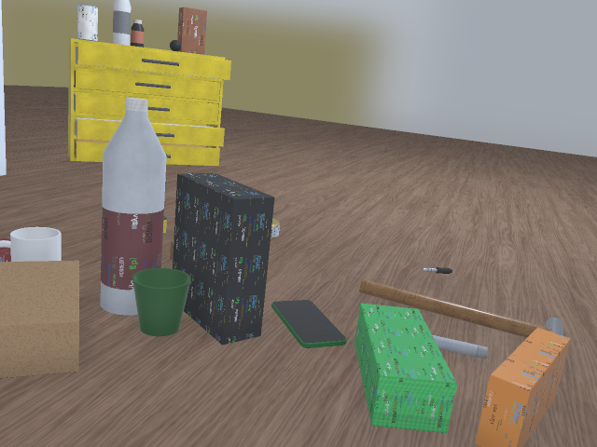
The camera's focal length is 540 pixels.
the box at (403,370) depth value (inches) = 23.7
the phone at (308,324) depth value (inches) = 32.1
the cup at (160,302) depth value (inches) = 28.5
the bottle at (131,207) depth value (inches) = 29.8
